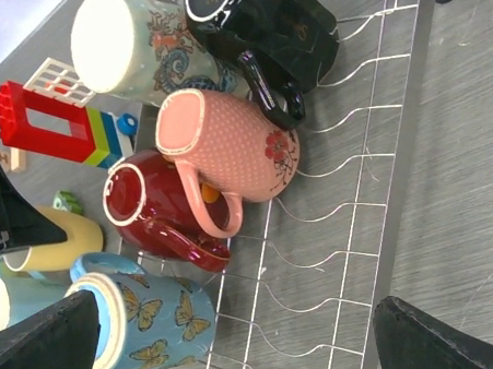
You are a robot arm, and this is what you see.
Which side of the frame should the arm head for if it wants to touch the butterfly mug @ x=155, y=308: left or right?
Left.
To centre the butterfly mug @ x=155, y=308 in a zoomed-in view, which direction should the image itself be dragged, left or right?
Right.
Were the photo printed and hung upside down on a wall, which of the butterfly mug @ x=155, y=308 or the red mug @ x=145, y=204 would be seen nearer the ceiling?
The butterfly mug.
